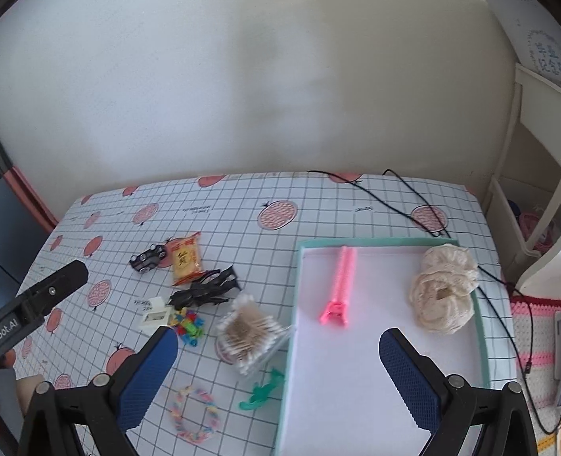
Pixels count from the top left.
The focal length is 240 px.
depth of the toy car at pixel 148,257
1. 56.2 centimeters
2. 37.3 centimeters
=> 2. 37.3 centimeters
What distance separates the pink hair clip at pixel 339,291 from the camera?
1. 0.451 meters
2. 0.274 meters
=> 2. 0.274 meters
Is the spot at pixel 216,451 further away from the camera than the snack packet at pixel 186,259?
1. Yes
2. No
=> 2. No
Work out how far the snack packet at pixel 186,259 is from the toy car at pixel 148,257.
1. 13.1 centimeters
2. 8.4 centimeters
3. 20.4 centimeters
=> 2. 8.4 centimeters
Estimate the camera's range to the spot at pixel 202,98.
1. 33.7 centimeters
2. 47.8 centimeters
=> 2. 47.8 centimeters
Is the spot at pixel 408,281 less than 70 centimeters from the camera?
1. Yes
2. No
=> 1. Yes
